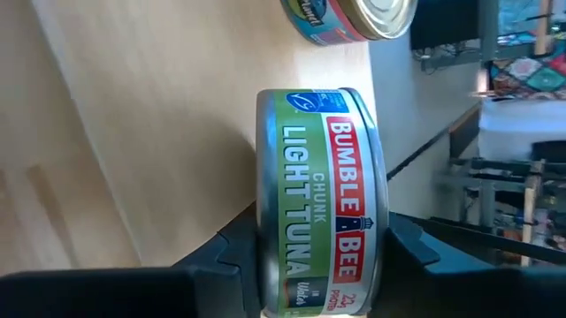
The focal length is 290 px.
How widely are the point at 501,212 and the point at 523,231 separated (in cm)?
23.6

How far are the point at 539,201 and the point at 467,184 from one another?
2.066 feet

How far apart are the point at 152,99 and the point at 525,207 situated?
3.54 meters

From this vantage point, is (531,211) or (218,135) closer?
(218,135)

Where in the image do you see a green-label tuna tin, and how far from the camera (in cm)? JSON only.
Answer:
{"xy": [320, 194], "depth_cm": 7.1}

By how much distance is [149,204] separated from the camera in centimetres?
11.2

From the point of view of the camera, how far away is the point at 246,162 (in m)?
0.14

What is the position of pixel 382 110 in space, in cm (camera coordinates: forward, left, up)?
(218.9, -73.4, 37.4)

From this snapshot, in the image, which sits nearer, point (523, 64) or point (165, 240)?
point (165, 240)

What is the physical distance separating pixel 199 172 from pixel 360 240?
0.259ft

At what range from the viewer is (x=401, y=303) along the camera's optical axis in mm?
67

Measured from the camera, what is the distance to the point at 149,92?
0.11 m

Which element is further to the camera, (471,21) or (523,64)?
(523,64)

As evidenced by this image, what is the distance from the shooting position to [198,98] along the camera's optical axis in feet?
0.41

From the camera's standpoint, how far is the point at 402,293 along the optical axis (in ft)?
0.22

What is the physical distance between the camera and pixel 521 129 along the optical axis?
3.40 m

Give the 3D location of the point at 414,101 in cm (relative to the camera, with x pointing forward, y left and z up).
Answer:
(256.7, -114.7, 52.6)

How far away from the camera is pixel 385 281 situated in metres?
0.08
